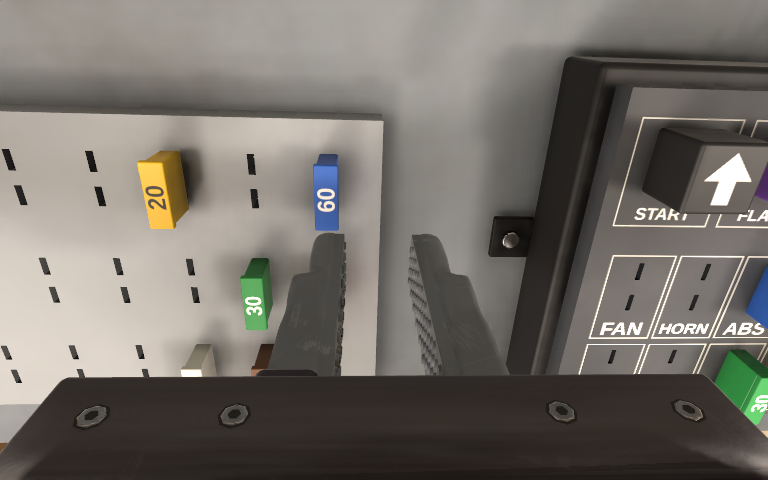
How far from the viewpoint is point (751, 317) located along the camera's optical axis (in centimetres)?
22.1

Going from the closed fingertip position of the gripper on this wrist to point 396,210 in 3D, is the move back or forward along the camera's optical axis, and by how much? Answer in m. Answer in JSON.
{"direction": "forward", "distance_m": 0.078}

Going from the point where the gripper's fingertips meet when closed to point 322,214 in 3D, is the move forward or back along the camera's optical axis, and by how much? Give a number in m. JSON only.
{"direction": "forward", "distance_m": 0.034}

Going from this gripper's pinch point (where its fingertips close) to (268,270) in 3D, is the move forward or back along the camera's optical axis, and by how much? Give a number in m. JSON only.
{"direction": "forward", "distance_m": 0.064}

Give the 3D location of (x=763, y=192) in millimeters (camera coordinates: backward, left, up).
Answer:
(-183, -155, 19)

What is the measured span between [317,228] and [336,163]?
0.099ft

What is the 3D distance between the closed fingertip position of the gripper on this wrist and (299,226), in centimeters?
7.3

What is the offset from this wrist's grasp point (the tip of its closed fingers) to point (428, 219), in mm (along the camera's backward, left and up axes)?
(-81, -27, 18)

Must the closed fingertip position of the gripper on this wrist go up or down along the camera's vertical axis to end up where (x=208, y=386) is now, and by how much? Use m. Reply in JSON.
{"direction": "down", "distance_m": 0.017}

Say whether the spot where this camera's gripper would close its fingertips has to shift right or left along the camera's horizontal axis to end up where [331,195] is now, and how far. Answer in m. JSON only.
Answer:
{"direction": "left", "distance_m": 0.020}

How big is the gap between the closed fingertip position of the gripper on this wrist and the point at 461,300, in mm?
50

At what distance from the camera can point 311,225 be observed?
223 millimetres

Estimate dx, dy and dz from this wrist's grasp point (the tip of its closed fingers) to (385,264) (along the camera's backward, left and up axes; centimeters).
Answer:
(-9.2, -0.3, -0.8)

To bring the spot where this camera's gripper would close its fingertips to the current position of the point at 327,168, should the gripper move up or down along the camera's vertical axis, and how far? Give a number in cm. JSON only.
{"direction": "up", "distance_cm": 3.7}

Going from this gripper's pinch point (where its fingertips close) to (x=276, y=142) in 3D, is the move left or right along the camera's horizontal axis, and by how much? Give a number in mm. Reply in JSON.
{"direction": "left", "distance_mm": 47}

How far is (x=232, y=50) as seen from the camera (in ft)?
0.67

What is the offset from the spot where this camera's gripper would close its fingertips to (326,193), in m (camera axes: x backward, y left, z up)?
(-0.029, 0.022, 0.027)

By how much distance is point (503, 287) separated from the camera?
0.27 m
